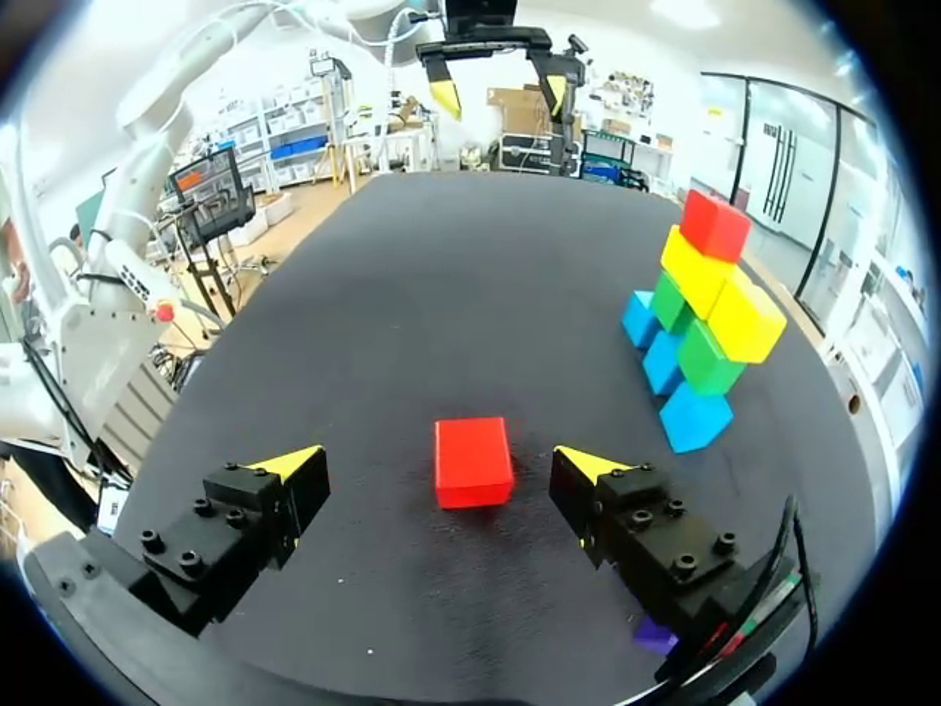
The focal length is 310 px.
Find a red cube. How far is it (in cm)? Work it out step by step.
Pixel: (474, 462)
Edges: (434, 465), (511, 461)
Apparent span = √((511 - 434)² + (465 - 461)²) = 77 px
Real span ≈ 2.9 cm
Distance = focal length · real span / apparent span = 310 · 2.9 / 77 = 11.7 cm
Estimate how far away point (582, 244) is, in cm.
31.2
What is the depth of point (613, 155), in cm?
316.4
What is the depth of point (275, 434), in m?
0.152
